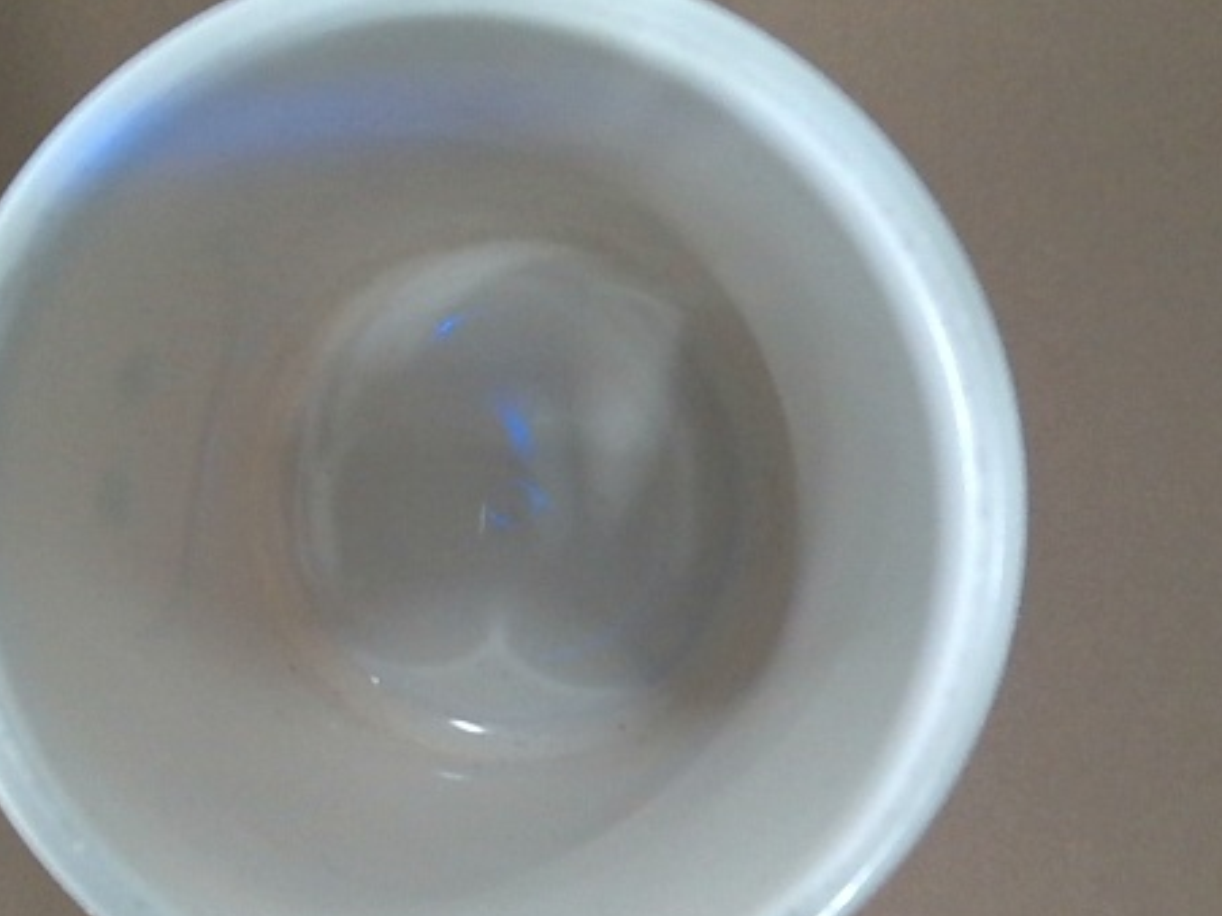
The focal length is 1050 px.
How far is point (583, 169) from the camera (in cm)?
12.8
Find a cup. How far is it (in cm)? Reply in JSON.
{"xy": [470, 505], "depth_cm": 16.9}
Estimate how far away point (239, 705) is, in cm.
13.6
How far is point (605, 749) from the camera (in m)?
0.162
